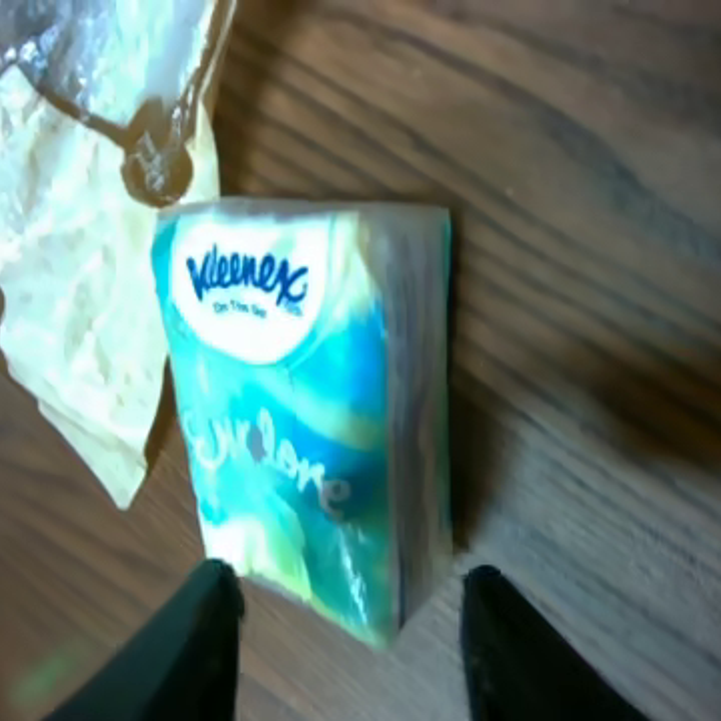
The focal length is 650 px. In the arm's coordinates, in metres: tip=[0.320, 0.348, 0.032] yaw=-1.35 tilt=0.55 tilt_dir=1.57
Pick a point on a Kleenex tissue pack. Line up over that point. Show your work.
Kleenex tissue pack: pixel (309, 409)
Going straight down, the gripper lands at: (414, 544)
Offset right in the image ≈ -0.014 m
Offset up in the image ≈ 0.024 m
Image right, in the arm's axes = (cos(yaw), sin(yaw)) = (cos(-1.35), sin(-1.35)) = (0.219, -0.976)
Image up, in the arm's axes = (-sin(yaw), cos(yaw)) = (0.976, 0.219)
Move = offset right × image right + offset up × image up = -0.014 × (0.219, -0.976) + 0.024 × (0.976, 0.219) = (0.020, 0.019) m
Target = tip + move = (0.320, 0.348) + (0.020, 0.019) = (0.340, 0.367) m
Length of the move = √(0.020² + 0.019²) = 0.028 m
Lined up before moving (within 0.02 m)? 0.028 ≥ 0.02, so no
